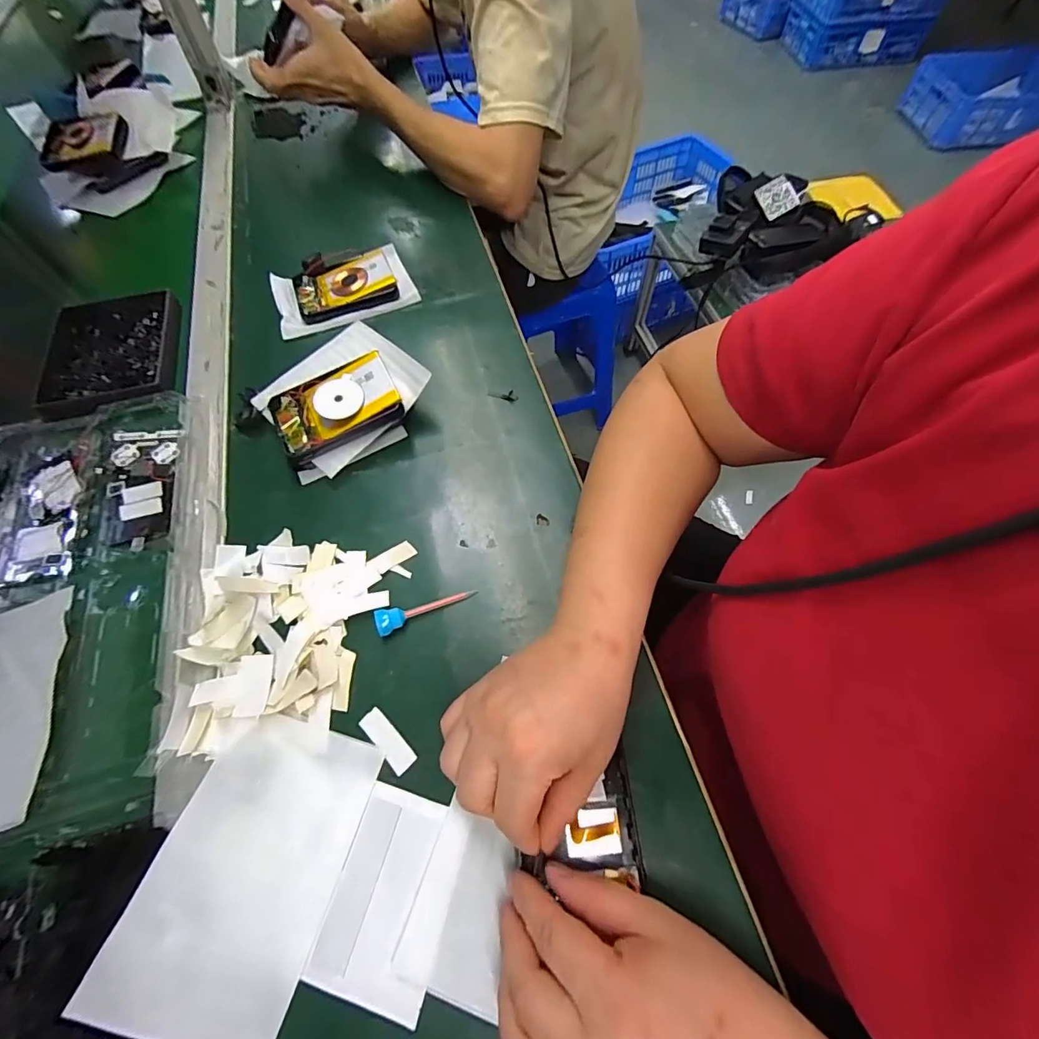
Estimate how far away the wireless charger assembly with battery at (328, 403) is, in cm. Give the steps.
Edge pixels: (280, 437), (393, 381)
Physical size: about 11.1 cm
Size in the image = sqrt((393 - 280)^2 + (437 - 381)^2) = 126 px
Focal length: about 460 px
Distance = focal length * physical size / size in the image = 460 * 11.1 / 126 = 40.5 cm
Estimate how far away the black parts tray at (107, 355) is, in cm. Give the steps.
Edge pixels: (46, 355), (177, 355)
Physical size: about 13.3 cm
Size in the image = 177 - 46 = 131 px
Distance = focal length * physical size / size in the image = 460 * 13.3 / 131 = 46.7 cm
